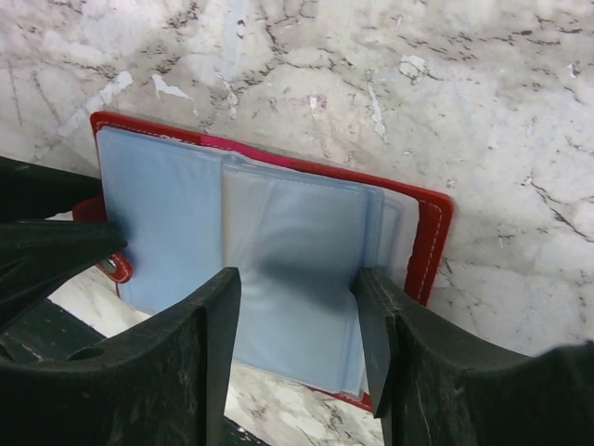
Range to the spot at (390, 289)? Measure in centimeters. 11.5 centimeters
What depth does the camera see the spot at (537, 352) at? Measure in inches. 5.3 inches
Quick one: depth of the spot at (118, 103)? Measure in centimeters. 17.9 centimeters
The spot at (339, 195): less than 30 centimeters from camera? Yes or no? Yes
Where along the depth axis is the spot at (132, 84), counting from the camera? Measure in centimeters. 17.1 centimeters
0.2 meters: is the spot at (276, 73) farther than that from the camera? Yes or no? No
